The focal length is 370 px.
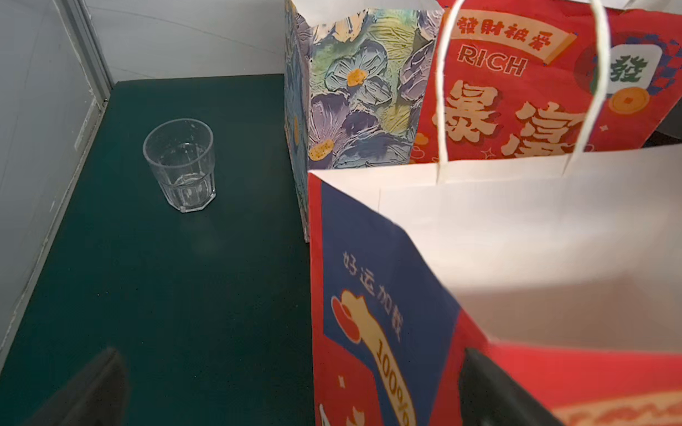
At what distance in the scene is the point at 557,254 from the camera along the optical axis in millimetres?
243

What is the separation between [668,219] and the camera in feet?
0.789

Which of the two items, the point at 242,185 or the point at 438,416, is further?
the point at 242,185

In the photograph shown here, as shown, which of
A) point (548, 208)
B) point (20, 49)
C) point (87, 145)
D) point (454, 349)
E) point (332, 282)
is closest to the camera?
point (454, 349)

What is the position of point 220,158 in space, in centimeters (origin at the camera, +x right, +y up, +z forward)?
(-18.1, 7.7, 53.2)

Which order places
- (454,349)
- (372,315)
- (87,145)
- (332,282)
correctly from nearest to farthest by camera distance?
(454,349)
(372,315)
(332,282)
(87,145)

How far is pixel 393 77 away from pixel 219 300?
0.924ft

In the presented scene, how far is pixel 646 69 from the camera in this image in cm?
32.2

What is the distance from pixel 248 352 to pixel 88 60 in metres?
0.540

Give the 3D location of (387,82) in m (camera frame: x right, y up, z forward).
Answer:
(0.039, 0.107, 0.319)

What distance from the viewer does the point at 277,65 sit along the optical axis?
67.3 cm

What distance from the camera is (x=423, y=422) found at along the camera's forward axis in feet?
0.460

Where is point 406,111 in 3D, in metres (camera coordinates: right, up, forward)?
(0.057, 0.088, 0.341)

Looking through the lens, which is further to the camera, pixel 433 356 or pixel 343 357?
pixel 343 357

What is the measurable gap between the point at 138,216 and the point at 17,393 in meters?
0.203

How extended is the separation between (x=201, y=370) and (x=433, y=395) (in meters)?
0.299

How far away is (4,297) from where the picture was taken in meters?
0.387

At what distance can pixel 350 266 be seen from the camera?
166 mm

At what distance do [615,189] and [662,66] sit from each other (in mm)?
165

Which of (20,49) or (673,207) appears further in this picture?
(20,49)

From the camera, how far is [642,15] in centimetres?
29.3

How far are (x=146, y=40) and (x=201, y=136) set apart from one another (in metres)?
0.284

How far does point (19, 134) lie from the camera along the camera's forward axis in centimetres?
42.2
